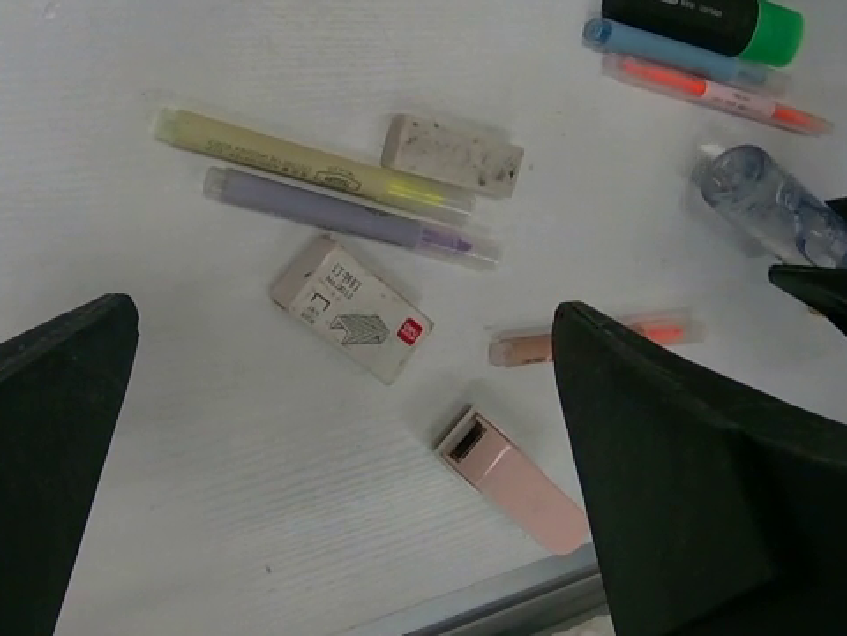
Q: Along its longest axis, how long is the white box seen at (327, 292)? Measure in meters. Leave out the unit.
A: 0.056
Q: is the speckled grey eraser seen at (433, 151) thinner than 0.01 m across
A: No
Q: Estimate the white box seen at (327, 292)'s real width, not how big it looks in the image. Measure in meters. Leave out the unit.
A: 0.028
